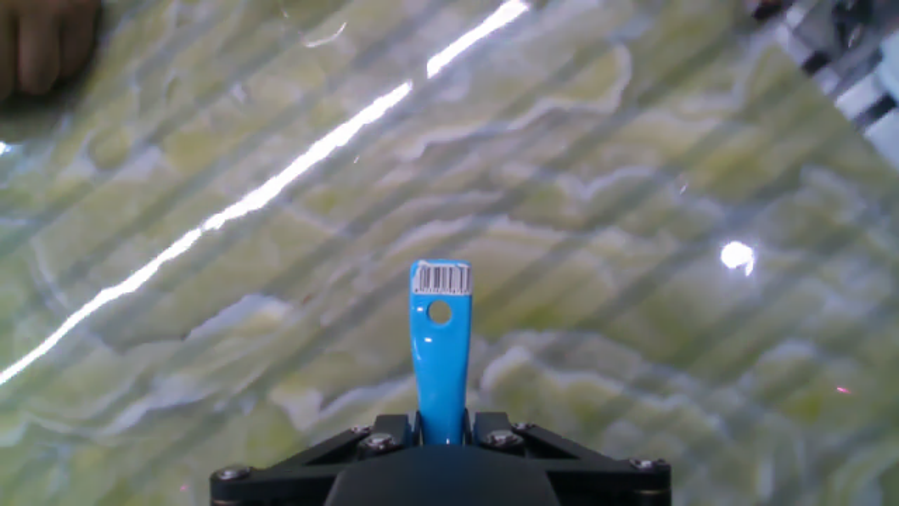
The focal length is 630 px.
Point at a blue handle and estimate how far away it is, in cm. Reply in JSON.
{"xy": [438, 276], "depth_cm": 16.3}
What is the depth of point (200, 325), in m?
0.354
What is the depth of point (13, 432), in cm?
35.4
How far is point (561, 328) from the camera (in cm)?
33.3
